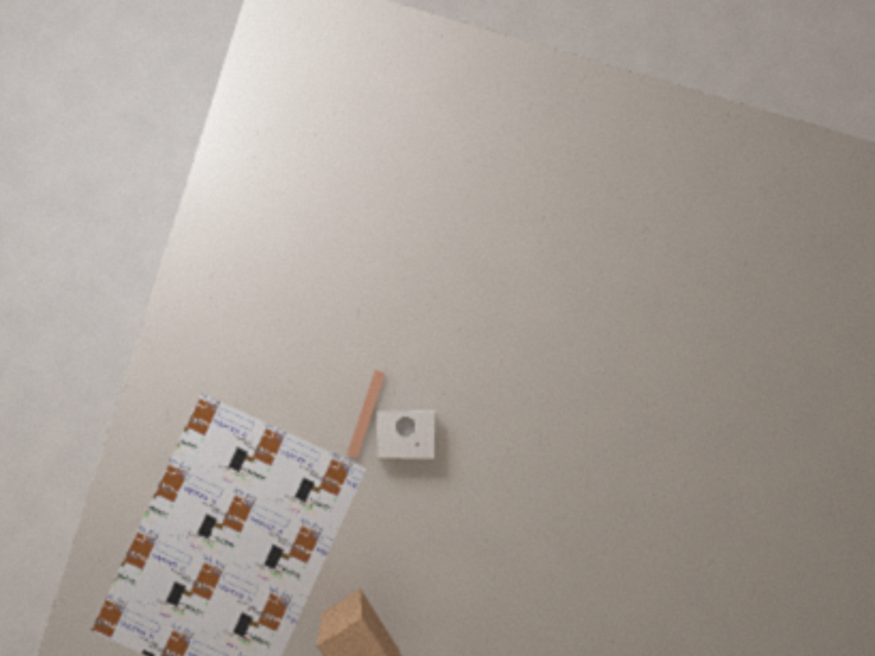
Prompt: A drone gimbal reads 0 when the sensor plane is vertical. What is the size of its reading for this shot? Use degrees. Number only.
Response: 81

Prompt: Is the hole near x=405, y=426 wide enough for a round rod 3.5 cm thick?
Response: no

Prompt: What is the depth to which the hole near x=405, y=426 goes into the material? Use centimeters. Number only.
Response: 1.1

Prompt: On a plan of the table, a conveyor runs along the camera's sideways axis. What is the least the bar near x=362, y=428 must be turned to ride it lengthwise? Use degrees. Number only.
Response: 72

